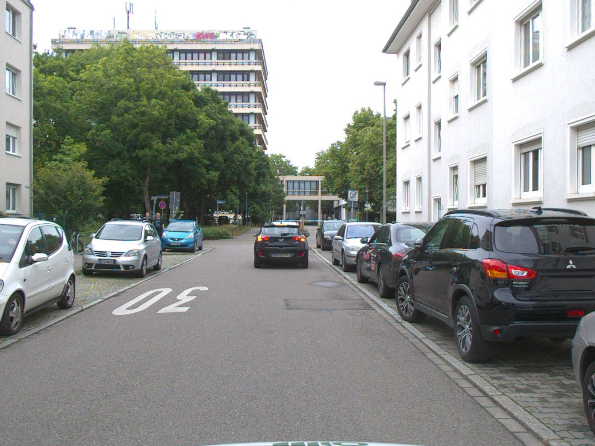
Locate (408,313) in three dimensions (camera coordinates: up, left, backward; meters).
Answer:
(-1.32, -1.72, -9.27)

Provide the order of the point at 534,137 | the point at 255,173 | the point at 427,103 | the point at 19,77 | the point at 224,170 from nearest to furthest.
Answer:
1. the point at 534,137
2. the point at 427,103
3. the point at 19,77
4. the point at 224,170
5. the point at 255,173

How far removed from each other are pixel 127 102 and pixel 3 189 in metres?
23.9

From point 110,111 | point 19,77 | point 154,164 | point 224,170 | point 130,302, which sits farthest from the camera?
point 224,170

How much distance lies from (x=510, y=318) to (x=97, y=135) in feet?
149

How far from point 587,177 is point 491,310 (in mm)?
8088

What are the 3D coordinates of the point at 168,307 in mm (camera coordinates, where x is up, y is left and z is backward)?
(-1462, 2356, -10916)

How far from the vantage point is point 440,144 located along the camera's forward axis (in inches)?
986

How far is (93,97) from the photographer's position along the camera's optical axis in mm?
45266

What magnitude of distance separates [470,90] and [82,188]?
18.3 meters

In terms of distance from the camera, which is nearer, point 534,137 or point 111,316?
point 111,316

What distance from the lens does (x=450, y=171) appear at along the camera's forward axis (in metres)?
22.4

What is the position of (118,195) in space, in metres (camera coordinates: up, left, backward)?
(2.35, 16.16, -53.92)

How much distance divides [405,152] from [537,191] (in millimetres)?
15280

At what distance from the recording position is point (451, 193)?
22.4 metres

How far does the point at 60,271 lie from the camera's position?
34.6 ft

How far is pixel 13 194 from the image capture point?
30241 mm

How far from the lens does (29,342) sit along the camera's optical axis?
8.12 meters

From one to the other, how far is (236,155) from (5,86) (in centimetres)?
2527

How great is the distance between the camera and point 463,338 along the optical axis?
685 cm

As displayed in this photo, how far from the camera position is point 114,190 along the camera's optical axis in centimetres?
5213

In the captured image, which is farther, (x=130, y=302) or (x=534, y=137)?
(x=534, y=137)
